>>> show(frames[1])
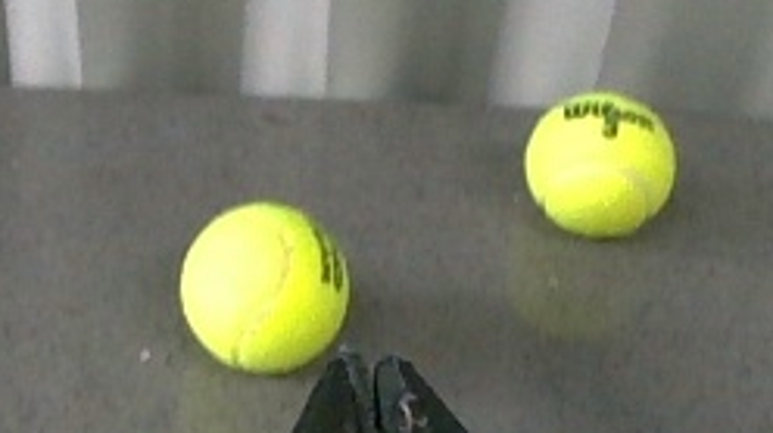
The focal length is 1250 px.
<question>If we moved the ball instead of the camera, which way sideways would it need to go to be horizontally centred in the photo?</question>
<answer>right</answer>
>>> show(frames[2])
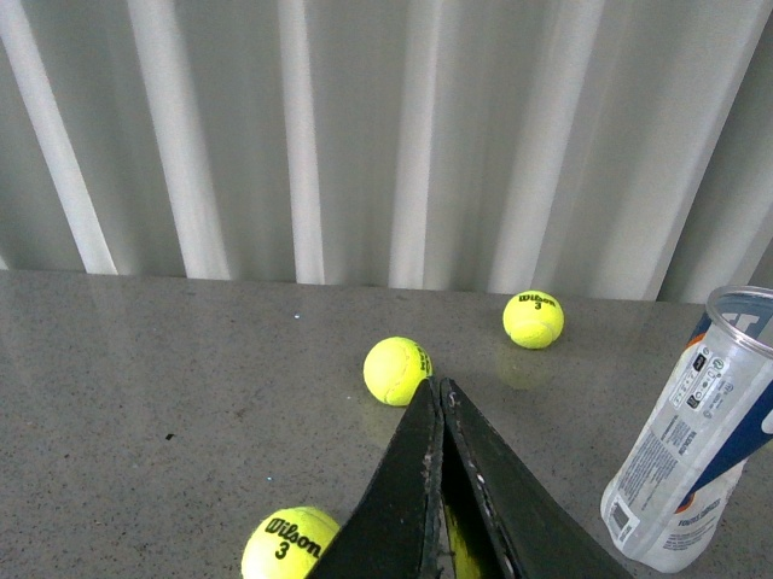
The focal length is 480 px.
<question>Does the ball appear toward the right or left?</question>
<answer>right</answer>
